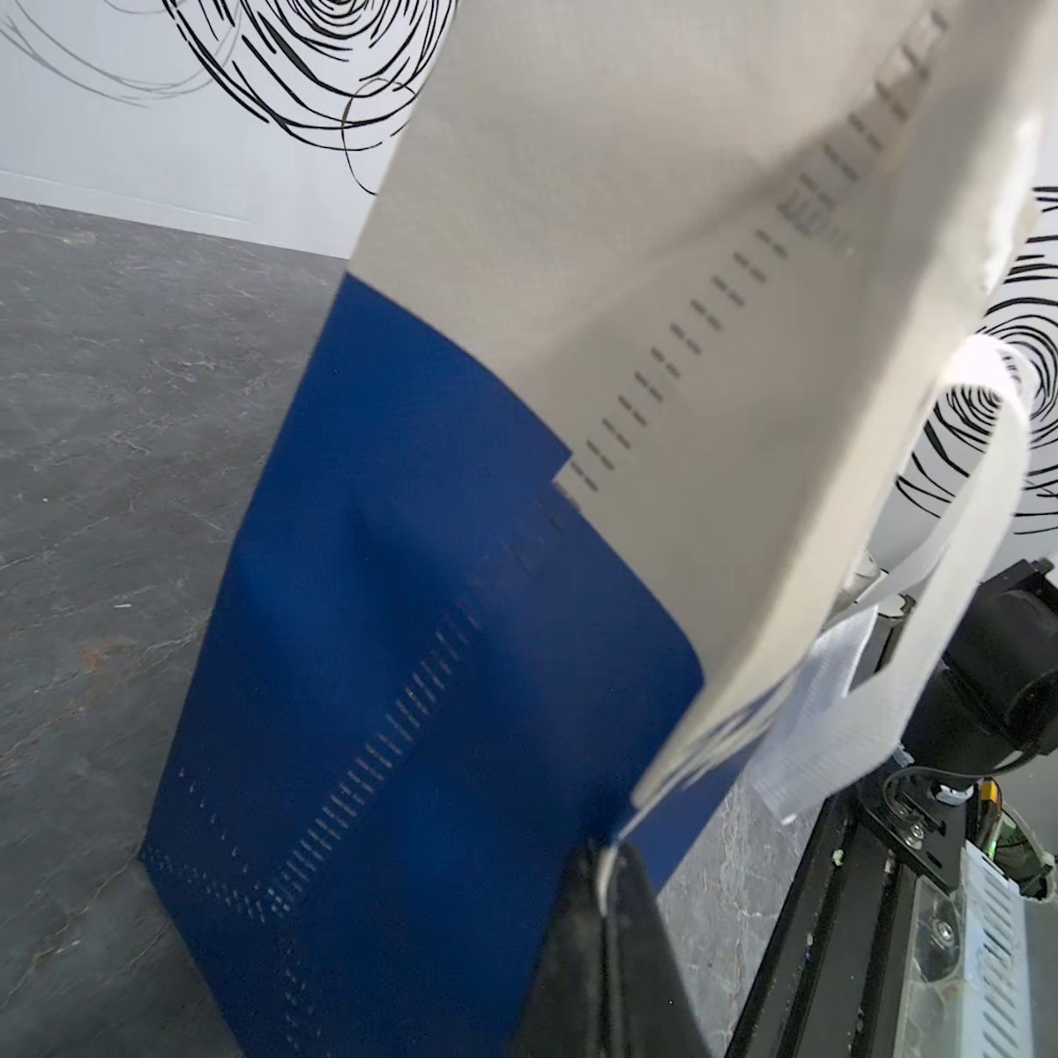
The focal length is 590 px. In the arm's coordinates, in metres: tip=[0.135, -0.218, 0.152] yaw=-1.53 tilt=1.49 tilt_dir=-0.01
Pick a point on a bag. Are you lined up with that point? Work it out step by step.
Bag: at (696, 229)
Spot straight below the gripper: (600, 870)
Gap right in the image ~ -0.028 m, ignoring height (the point only appears right of the landing spot because of the viewpoint)
Gap up in the image ~ 0.035 m
Image right, in the arm's axes = (cos(yaw), sin(yaw)) = (cos(-1.53), sin(-1.53)) = (0.041, -0.999)
Image up, in the arm's axes = (-sin(yaw), cos(yaw)) = (0.999, 0.041)
Move = gap right * image right + gap up * image up = -0.028 * (0.041, -0.999) + 0.035 * (0.999, 0.041) = (0.034, 0.029) m
Goal = tip + move = (0.135, -0.218) + (0.034, 0.029) = (0.169, -0.189) m
Distance to move = sqrt(0.034**2 + 0.029**2) = 0.045 m
Lined up (within 0.02 m)? 0.045 >= 0.02, so no
